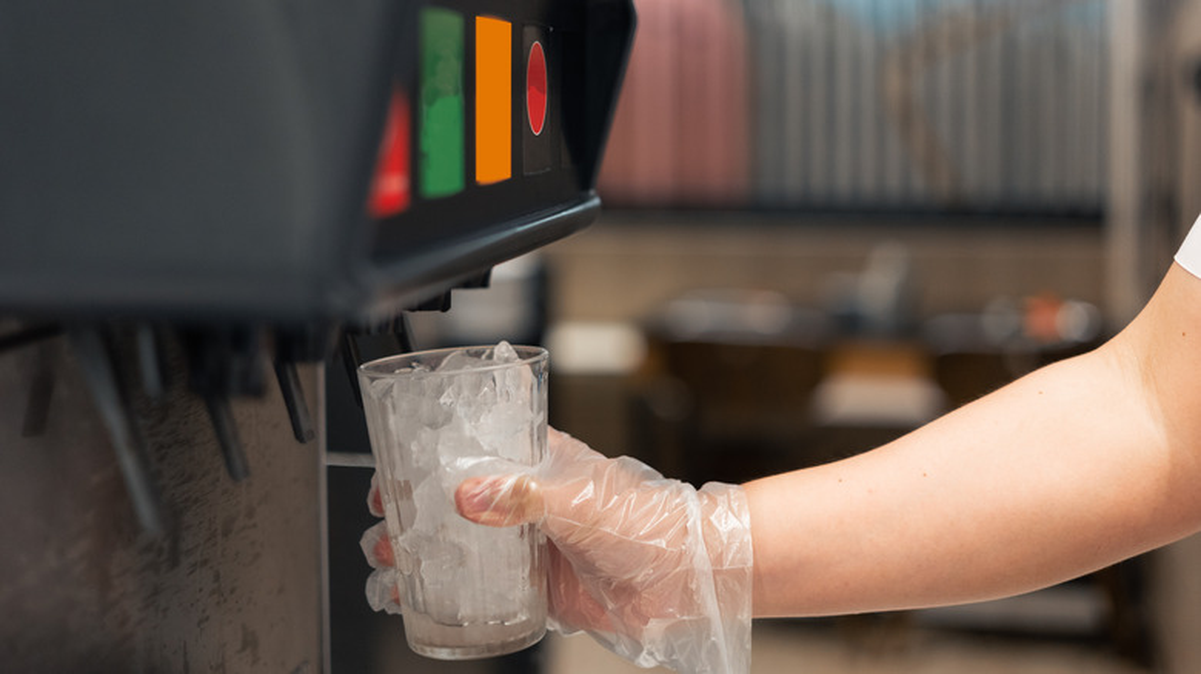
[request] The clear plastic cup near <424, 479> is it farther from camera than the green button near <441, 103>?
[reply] Yes
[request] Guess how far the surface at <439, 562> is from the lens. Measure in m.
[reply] ~0.929 m
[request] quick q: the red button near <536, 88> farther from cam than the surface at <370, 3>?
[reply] Yes
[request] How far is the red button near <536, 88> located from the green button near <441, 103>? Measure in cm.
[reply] ~16.2 cm
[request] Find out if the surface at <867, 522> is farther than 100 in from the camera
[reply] No
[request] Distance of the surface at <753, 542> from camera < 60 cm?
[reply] No
